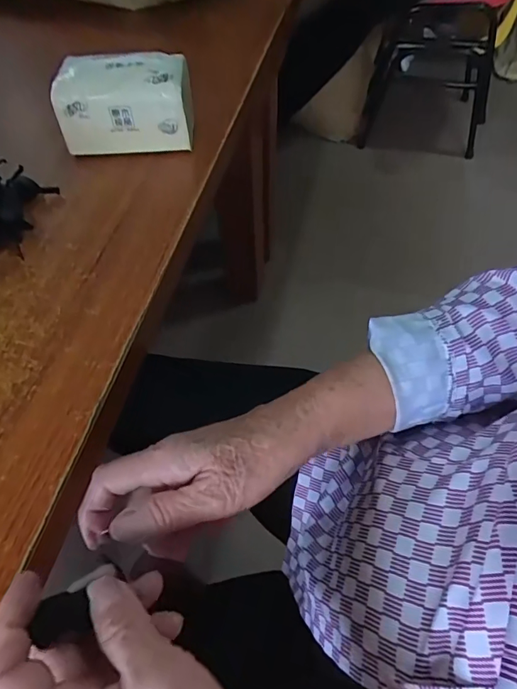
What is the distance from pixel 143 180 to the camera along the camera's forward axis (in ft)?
1.599

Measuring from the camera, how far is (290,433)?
261 mm

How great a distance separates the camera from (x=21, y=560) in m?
0.274

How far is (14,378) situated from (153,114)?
29.8cm

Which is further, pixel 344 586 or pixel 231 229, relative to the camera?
pixel 231 229

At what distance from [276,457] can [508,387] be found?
0.163 m

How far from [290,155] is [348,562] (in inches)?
55.83

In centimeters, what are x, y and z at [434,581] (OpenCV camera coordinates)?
(9.2, 12.5, 24.3)

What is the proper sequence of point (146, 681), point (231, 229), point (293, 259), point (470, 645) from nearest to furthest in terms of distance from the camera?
point (146, 681) < point (470, 645) < point (231, 229) < point (293, 259)

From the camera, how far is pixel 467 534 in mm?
236

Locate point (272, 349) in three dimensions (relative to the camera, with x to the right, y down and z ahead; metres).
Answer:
(0.041, 0.016, 1.400)

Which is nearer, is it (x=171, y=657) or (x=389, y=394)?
(x=171, y=657)

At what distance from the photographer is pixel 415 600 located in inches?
9.58

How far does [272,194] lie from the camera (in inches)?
43.25

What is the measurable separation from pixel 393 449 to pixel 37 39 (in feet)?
2.537

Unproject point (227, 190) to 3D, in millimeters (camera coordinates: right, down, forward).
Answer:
(-67, -333, 999)

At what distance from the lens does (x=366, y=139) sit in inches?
58.53

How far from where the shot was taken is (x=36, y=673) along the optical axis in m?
0.194

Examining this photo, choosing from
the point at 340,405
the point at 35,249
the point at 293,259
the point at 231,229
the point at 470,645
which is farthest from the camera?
the point at 293,259

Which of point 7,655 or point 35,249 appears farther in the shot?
point 35,249

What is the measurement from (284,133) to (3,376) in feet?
4.354

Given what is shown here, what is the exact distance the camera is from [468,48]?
119.7 centimetres

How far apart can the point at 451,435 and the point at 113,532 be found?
0.221m
